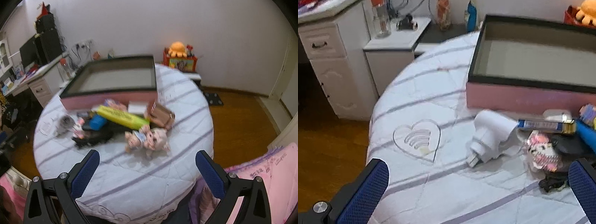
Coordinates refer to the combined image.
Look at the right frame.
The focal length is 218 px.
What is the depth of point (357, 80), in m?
1.04
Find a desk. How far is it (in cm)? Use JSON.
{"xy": [315, 16], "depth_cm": 75.7}
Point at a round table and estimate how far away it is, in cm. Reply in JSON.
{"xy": [482, 211], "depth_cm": 20.2}
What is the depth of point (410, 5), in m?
1.25
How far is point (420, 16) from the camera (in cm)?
130.7
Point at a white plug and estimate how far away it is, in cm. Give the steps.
Location: (490, 133)
Edge pixels: (483, 162), (498, 113)
Size in pixels = sqrt((498 - 483)^2 + (162 - 113)^2) = 51 px
Physical size ≈ 5.9 cm
Distance from the camera = focal length * physical size / size in pixels = 218 * 5.9 / 51 = 25.2 cm
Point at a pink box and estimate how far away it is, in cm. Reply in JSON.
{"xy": [552, 73], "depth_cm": 38.2}
